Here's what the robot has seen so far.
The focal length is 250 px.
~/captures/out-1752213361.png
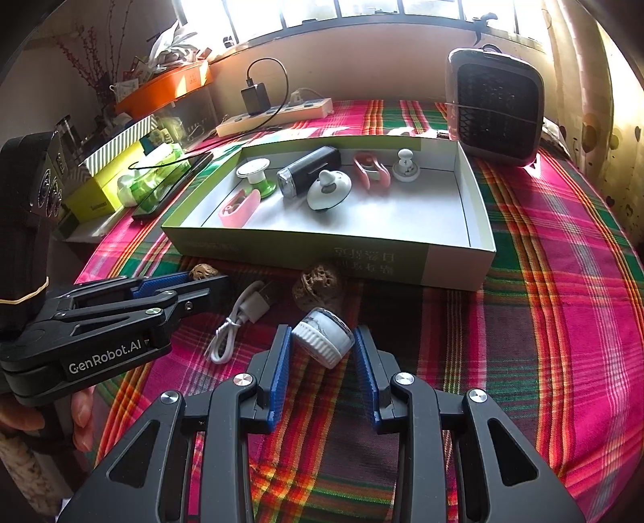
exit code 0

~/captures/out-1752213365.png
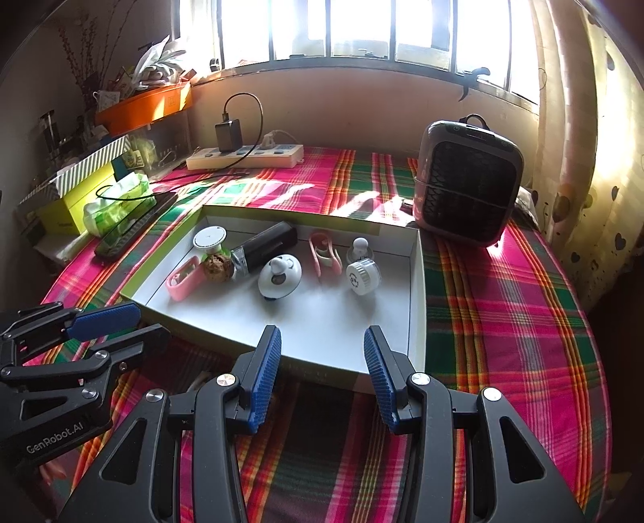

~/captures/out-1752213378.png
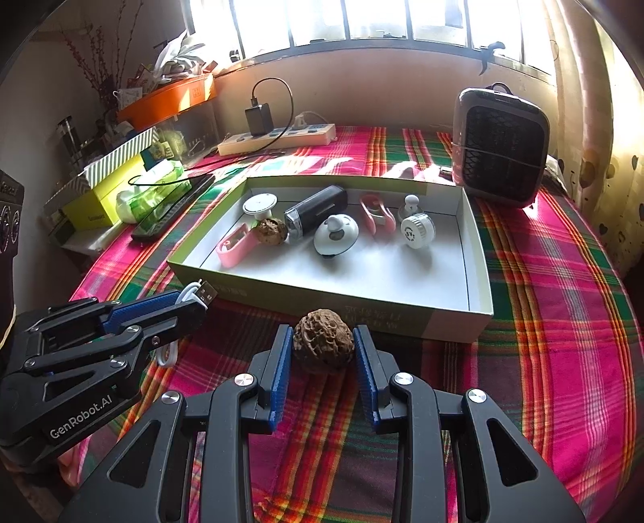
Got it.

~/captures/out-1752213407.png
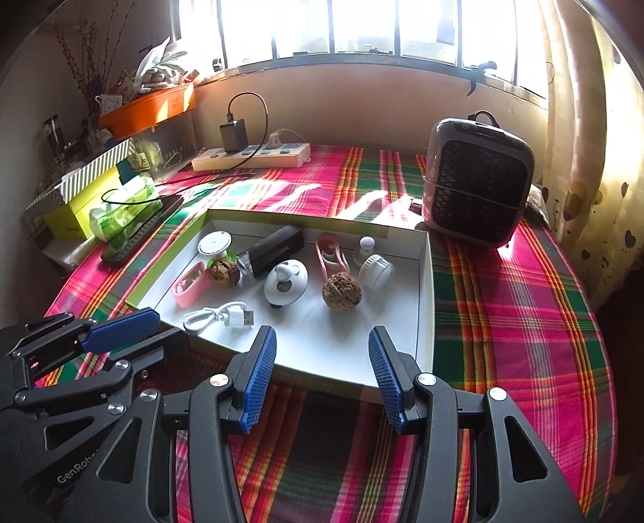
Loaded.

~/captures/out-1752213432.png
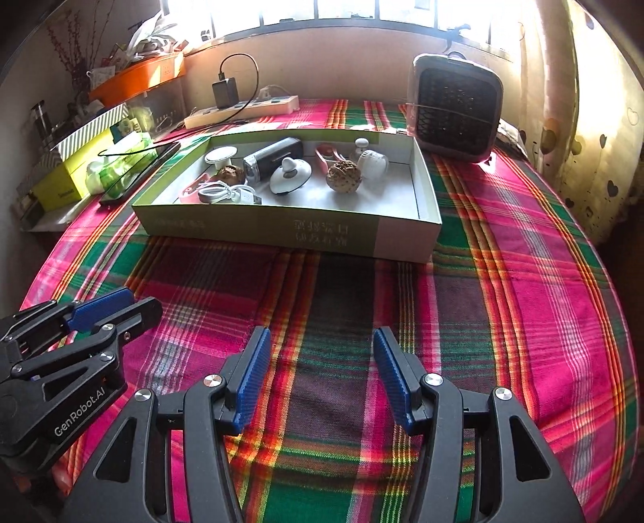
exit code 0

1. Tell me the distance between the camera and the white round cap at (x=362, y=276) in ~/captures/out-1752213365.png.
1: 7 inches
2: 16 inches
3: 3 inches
1
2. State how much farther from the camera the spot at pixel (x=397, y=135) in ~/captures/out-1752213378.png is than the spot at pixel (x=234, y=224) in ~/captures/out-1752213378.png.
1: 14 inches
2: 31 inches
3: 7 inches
3
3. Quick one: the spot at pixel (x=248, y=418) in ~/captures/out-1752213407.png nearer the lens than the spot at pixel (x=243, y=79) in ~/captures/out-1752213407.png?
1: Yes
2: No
1
